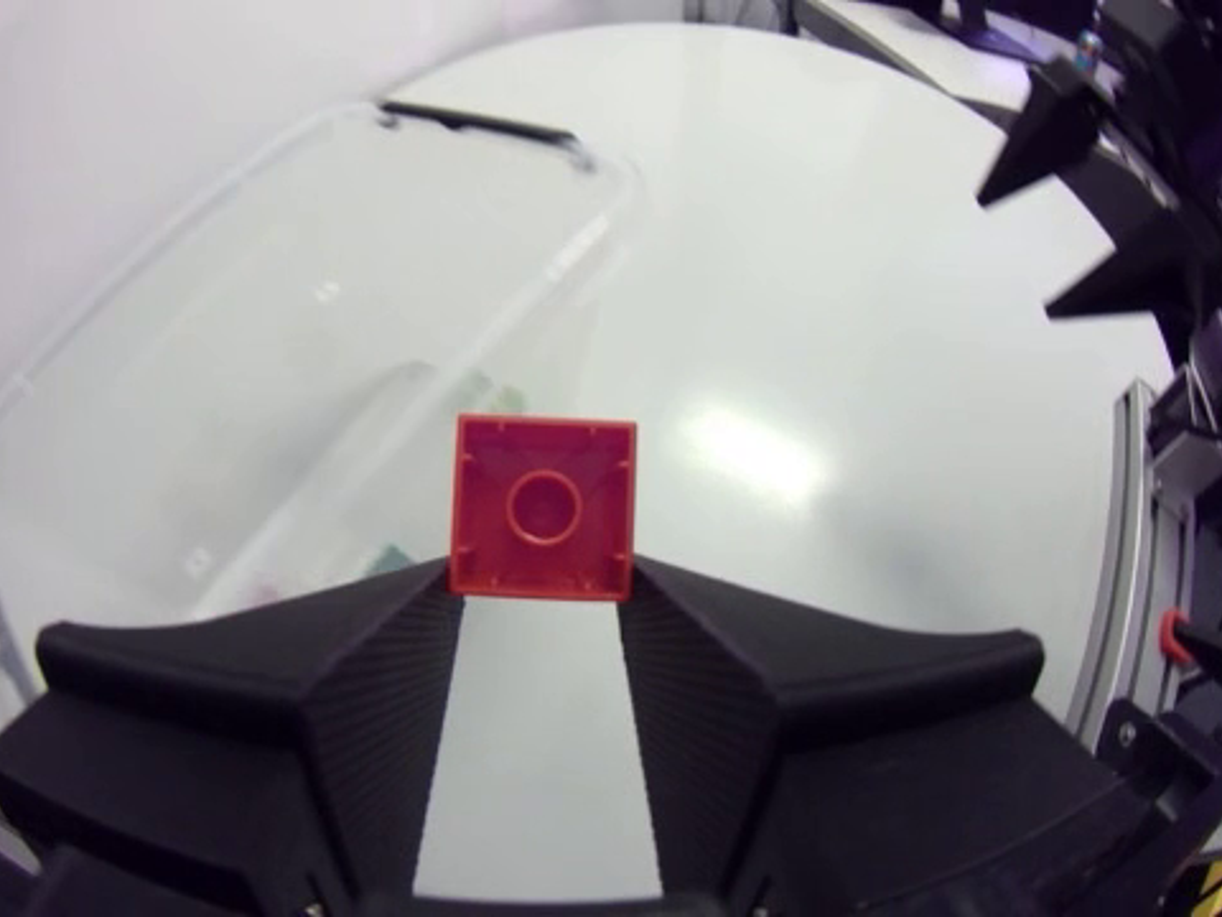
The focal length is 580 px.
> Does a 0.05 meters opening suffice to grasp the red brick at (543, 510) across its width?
Yes
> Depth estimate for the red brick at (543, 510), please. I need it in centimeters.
That's 10.3 centimeters.
